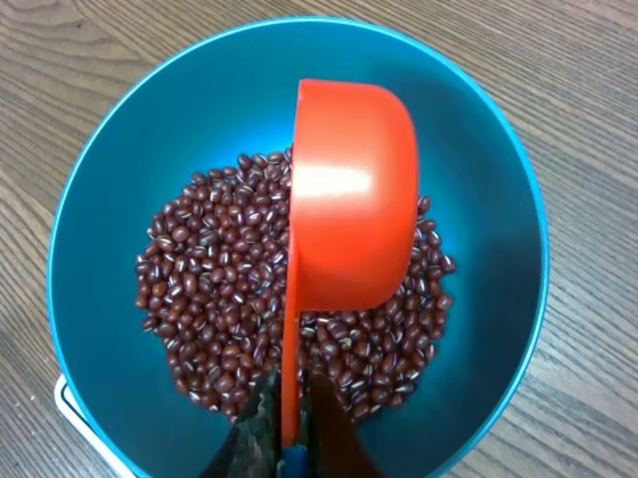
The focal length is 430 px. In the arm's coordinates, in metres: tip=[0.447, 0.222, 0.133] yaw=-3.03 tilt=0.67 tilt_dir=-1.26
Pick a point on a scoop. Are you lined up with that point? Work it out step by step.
Scoop: pixel (355, 161)
Going straight down, the gripper lands at: (335, 368)
Offset right in the picture ~ 0.013 m
Offset up in the picture ~ 0.050 m
Picture right, in the arm's axes = (cos(yaw), sin(yaw)) = (cos(-3.03), sin(-3.03)) = (-0.994, -0.111)
Picture up, in the arm's axes = (-sin(yaw), cos(yaw)) = (0.111, -0.994)
Move = offset right * picture right + offset up * picture up = 0.013 * (-0.994, -0.111) + 0.050 * (0.111, -0.994) = (-0.007, -0.051) m
Target = tip + move = (0.447, 0.222) + (-0.007, -0.051) = (0.440, 0.171) m
Distance to move = sqrt((-0.007)**2 + (-0.051)**2) = 0.051 m
Lined up (within 0.02 m)? 0.051 >= 0.02, so no
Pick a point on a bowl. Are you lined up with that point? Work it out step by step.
Bowl: pixel (208, 110)
Going straight down, the gripper lands at: (335, 368)
Offset right in the picture ~ -0.053 m
Offset up in the picture ~ 0.109 m
Picture right, in the arm's axes = (cos(yaw), sin(yaw)) = (cos(-3.03), sin(-3.03)) = (-0.994, -0.111)
Picture up, in the arm's axes = (-sin(yaw), cos(yaw)) = (0.111, -0.994)
Move = offset right * picture right + offset up * picture up = -0.053 * (-0.994, -0.111) + 0.109 * (0.111, -0.994) = (0.065, -0.102) m
Target = tip + move = (0.447, 0.222) + (0.065, -0.102) = (0.512, 0.120) m
Distance to move = sqrt(0.065**2 + (-0.102)**2) = 0.121 m
Lined up (within 0.02 m)? 0.121 >= 0.02, so no
